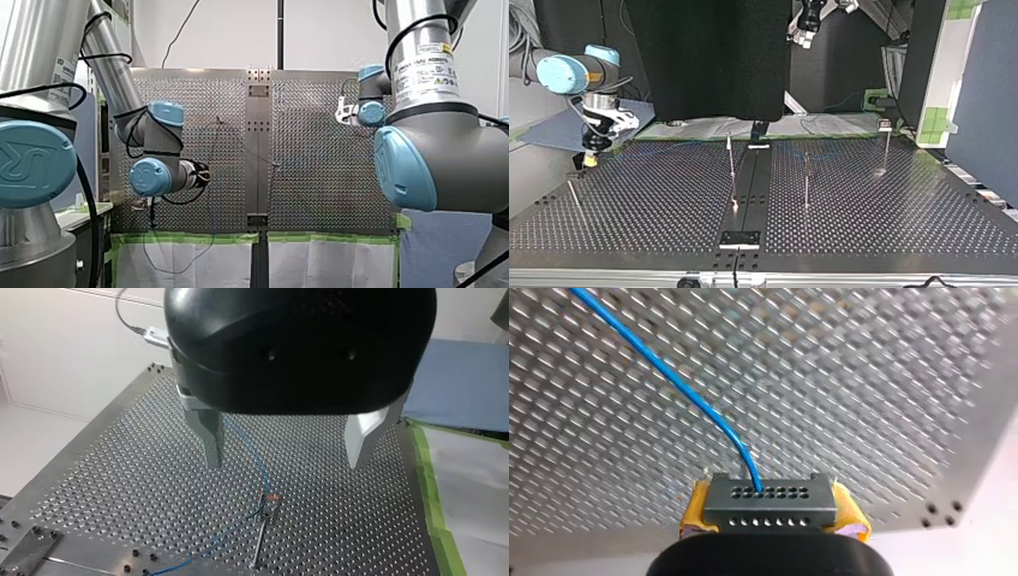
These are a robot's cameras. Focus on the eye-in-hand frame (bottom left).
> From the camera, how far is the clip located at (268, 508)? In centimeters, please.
about 73.0 centimetres
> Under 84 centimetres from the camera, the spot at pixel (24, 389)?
no
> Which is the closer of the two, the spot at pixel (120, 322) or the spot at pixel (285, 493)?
the spot at pixel (285, 493)
